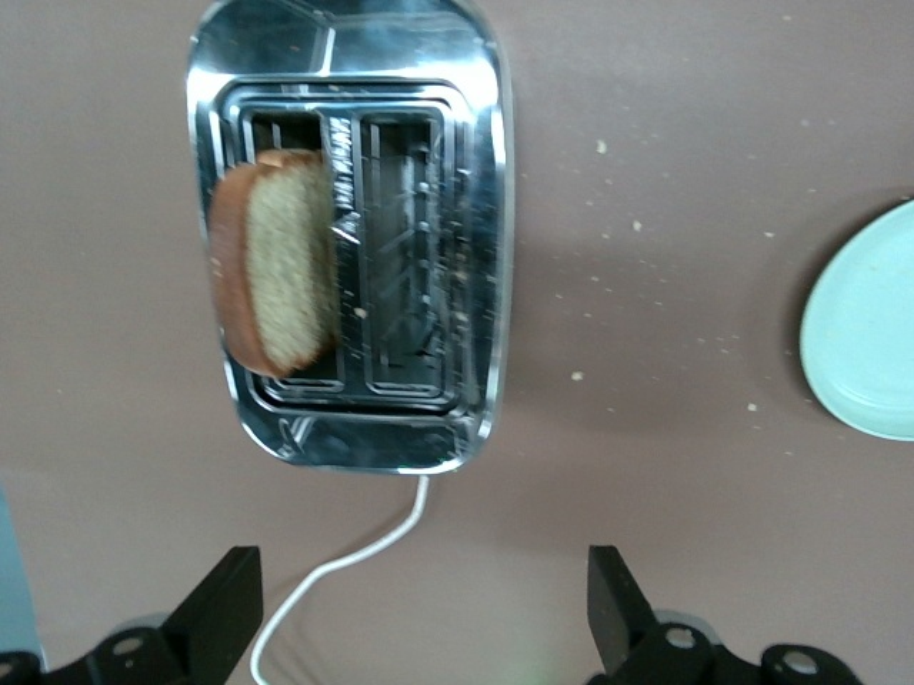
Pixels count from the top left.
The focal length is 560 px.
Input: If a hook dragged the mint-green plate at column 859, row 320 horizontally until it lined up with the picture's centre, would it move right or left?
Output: Left.
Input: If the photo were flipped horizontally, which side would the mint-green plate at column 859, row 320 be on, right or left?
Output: Left.
